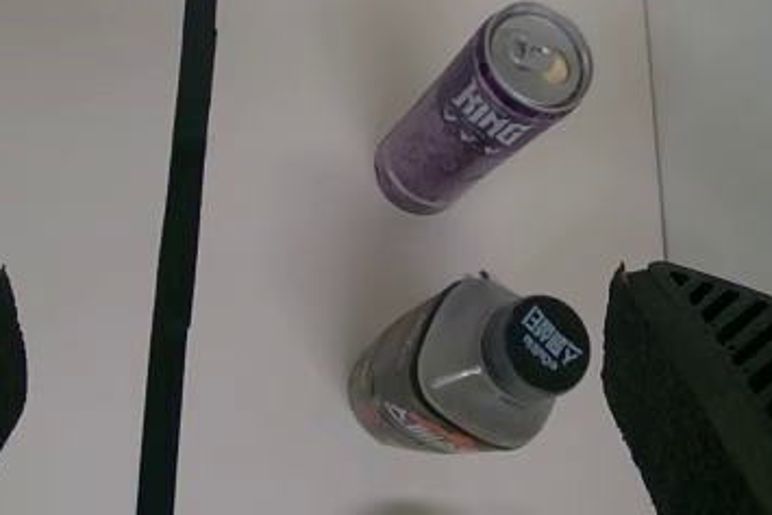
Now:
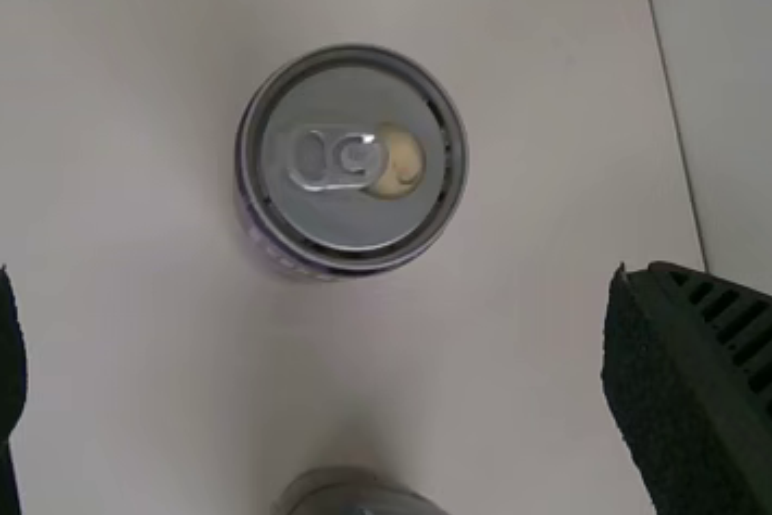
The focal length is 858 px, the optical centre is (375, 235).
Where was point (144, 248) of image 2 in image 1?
[316, 161]
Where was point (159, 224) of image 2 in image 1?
[329, 150]
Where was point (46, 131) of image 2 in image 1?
[273, 72]
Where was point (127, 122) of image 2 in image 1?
[323, 83]
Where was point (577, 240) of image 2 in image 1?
[588, 245]
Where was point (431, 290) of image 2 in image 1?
[491, 246]
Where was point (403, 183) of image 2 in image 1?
[557, 80]
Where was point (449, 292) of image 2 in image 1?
[502, 251]
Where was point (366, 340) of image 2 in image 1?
[444, 264]
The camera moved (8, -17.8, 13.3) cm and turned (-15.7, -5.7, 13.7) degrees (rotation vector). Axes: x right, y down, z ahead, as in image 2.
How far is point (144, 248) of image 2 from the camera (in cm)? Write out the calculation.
Same point in image 1: (316, 161)
Lens distortion: small
Without the rotation = (316, 161) rotated by (15.7, 5.7, -13.7) degrees = (354, -78)
Parallax in y = -78 − 248 = -326 px
Pixels from centre = -78 − 235 = -313 px
Depth = (focal length × move down − pixels from centre × move ahead) / parallax = (858 × (-17.8) − (-313) × 13.3) / (-326) = (-15272.4 − (-4162.9)) / (-326) = -11109.5 / (-326) = 34.1 cm
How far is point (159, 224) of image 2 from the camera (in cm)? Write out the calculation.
Same point in image 1: (329, 150)
Lens distortion: small
Without the rotation = (329, 150) rotated by (15.7, 5.7, -13.7) degrees = (364, -94)
Parallax in y = -94 − 224 = -318 px
Pixels from centre = -94 − 235 = -329 px
Depth = (focal length × move down − pixels from centre × move ahead) / parallax = (858 × (-17.8) − (-329) × 13.3) / (-318) = (-15272.4 − (-4375.7)) / (-318) = -10896.7 / (-318) = 34.3 cm
